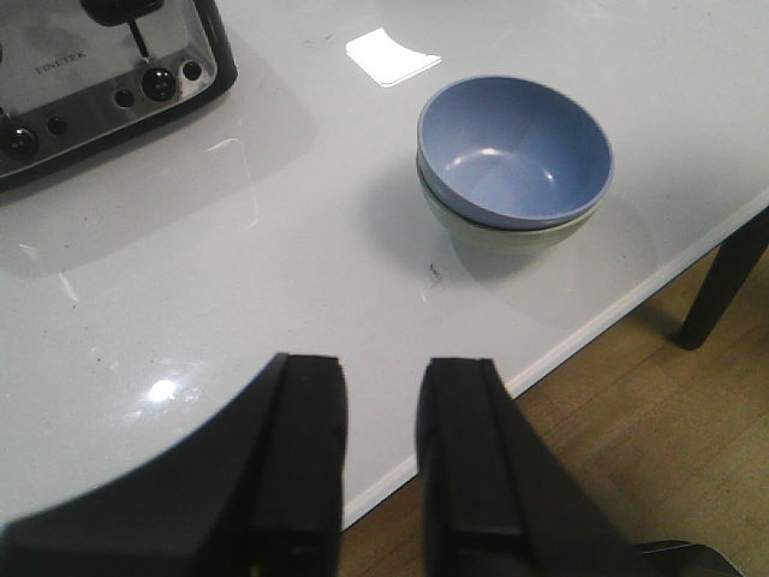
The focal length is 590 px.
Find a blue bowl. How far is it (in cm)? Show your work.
Position in the image: (511, 153)
Endpoints: (418, 152), (610, 152)
Size in the image = 610 - 418 = 192 px
Actual size: about 13.3 cm
Depth = focal length * actual size / size in the image = 590 * 13.3 / 192 = 40.9 cm
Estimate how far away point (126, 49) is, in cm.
46.4
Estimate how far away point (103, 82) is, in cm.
47.1
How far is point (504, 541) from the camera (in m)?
0.072
